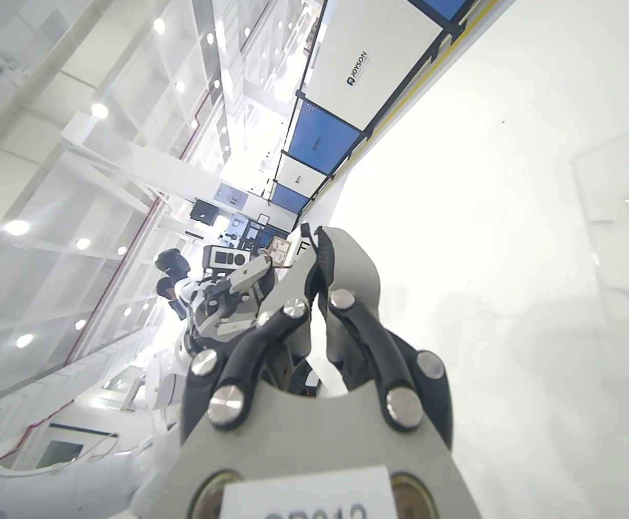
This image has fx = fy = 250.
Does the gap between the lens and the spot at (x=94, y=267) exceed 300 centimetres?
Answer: Yes
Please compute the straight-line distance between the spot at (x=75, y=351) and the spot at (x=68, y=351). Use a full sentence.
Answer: The distance from the spot at (x=75, y=351) to the spot at (x=68, y=351) is 11 centimetres.
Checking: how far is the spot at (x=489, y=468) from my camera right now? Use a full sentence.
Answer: The distance from the camera to the spot at (x=489, y=468) is 15 centimetres.
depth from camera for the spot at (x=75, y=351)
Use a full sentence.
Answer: The camera's distance to the spot at (x=75, y=351) comes out to 496 centimetres.
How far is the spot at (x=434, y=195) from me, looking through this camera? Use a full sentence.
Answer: From the lens, the spot at (x=434, y=195) is about 29 centimetres away.
